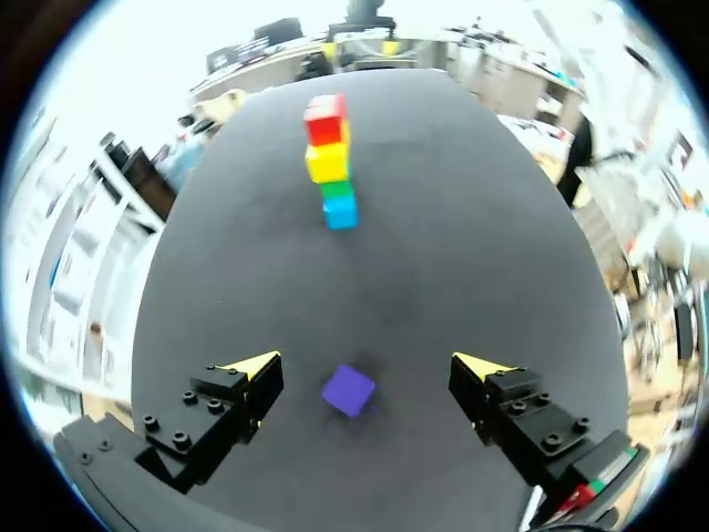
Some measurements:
depth separation the cube at [349, 389] to the spot at pixel [514, 159]: 148mm
depth separation the spot at pixel [381, 350] to the spot at pixel [265, 94]: 365mm
depth separation the spot at pixel [455, 385] to the spot at pixel [423, 320]: 106mm
the spot at pixel [414, 285] depth: 219mm
